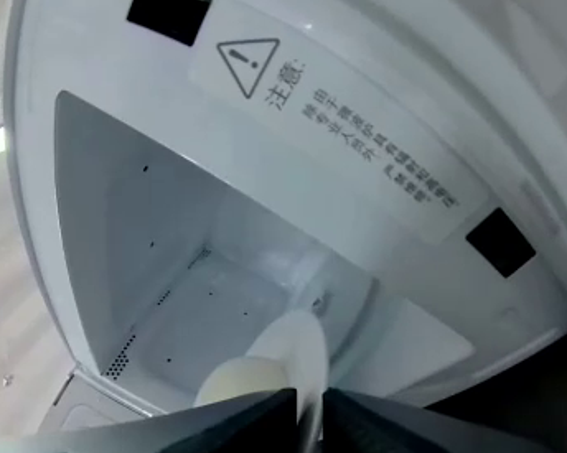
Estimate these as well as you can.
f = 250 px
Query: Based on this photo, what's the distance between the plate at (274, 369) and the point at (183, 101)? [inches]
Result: about 5.4 inches
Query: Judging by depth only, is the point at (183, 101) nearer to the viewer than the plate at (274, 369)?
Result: yep
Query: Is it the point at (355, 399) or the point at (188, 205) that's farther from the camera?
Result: the point at (188, 205)
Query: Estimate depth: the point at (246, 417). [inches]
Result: about 2.6 inches
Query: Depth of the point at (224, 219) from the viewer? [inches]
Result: about 15.8 inches
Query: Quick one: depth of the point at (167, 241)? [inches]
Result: about 11.1 inches
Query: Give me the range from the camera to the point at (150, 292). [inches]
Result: about 11.4 inches
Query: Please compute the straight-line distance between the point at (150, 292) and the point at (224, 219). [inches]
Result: about 6.3 inches
